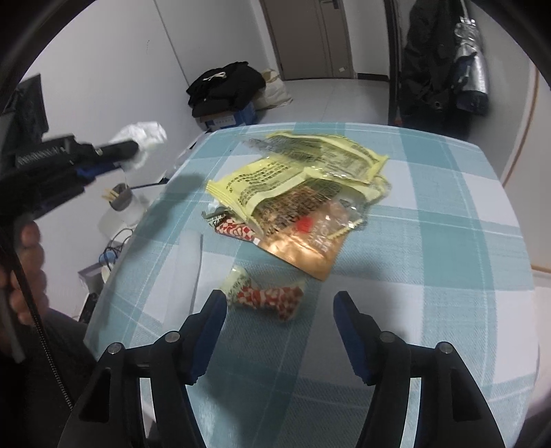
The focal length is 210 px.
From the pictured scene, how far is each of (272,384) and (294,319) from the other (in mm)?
46

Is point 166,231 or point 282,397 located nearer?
point 282,397

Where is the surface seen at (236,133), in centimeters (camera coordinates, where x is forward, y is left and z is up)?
(29.9, 7.1, 16.7)

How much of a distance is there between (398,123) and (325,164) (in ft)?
3.377

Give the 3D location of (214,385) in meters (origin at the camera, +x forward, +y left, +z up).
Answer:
(0.114, 0.045, -0.099)

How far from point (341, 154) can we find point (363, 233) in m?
0.073

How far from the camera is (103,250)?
2.308 feet

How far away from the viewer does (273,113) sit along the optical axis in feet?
4.421

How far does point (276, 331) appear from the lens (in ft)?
0.425

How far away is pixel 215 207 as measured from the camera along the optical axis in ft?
0.601

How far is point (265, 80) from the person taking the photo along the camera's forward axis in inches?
49.05

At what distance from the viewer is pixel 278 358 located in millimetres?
119

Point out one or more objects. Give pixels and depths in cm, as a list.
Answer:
- red-and-white checked candy wrapper (265, 296): 13.9 cm
- copper-coloured foil pouch (307, 248): 14.8 cm
- yellow wrappers (296, 172): 16.8 cm
- tissue (144, 136): 14.1 cm

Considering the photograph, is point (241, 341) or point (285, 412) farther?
point (241, 341)

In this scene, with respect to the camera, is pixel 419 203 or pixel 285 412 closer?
pixel 285 412

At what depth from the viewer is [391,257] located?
140 mm

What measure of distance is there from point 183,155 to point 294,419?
3.761ft

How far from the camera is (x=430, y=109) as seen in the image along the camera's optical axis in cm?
29.3
